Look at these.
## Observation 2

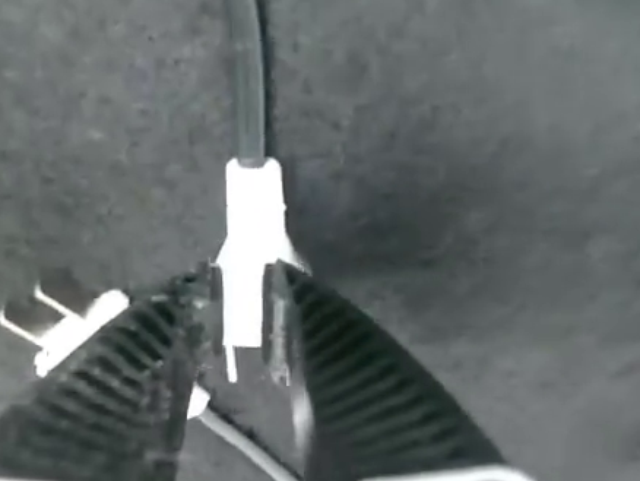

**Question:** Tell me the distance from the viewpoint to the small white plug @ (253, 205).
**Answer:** around 11.9 cm

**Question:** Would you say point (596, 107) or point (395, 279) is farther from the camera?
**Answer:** point (395, 279)

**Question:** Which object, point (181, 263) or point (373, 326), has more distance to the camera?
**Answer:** point (181, 263)

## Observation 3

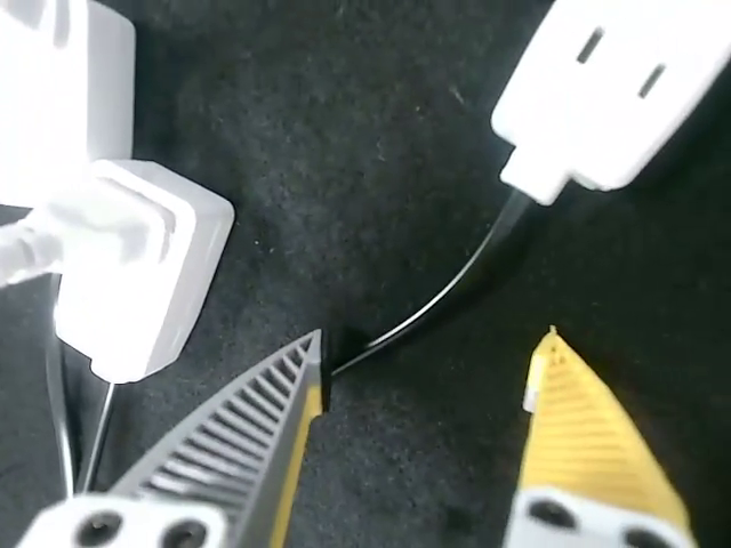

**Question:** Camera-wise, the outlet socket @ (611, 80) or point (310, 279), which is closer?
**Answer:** the outlet socket @ (611, 80)

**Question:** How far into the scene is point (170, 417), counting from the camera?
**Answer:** around 14.4 cm

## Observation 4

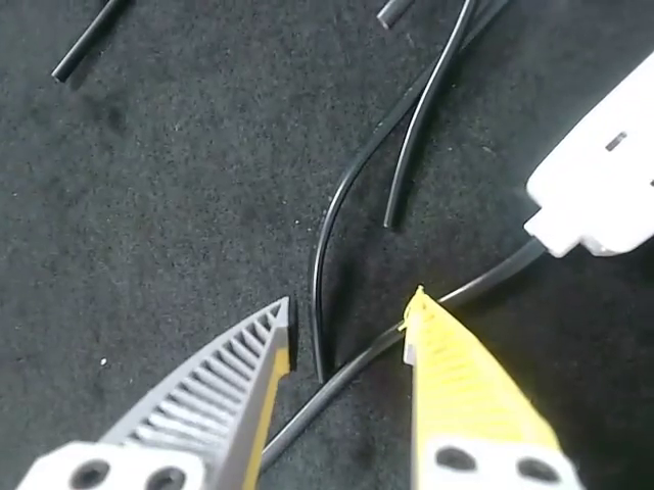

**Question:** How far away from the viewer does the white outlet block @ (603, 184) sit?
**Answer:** around 10.3 cm

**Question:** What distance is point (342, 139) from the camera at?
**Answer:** around 15.1 cm

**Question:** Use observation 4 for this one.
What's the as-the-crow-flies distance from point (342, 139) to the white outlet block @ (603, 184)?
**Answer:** around 7.5 cm

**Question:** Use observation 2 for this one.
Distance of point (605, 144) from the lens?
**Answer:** around 10.9 cm

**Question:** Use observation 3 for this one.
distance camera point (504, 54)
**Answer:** around 11.0 cm

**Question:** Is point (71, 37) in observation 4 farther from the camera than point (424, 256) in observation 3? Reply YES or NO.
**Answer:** YES

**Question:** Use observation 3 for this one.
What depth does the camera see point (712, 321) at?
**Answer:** around 10.7 cm

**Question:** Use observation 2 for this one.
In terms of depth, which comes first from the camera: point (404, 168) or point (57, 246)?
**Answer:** point (404, 168)

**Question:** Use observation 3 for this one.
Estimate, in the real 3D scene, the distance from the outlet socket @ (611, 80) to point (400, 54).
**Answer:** around 4.7 cm

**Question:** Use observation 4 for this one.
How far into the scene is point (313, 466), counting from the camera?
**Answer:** around 14.4 cm

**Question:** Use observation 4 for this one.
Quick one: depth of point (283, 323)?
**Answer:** around 11.4 cm

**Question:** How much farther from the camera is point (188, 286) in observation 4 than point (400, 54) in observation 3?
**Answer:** 4.8 cm

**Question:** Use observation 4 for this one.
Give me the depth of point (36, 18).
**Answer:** around 20.0 cm

